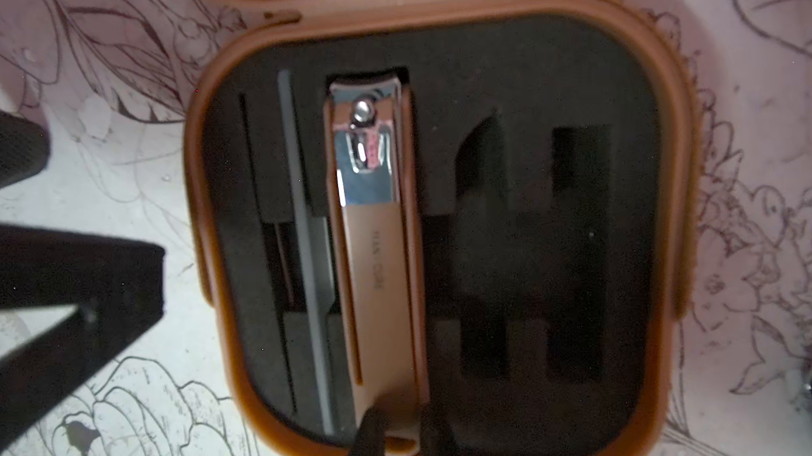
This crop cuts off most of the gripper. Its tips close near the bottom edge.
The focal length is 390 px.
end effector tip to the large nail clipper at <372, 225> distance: 4.8 cm
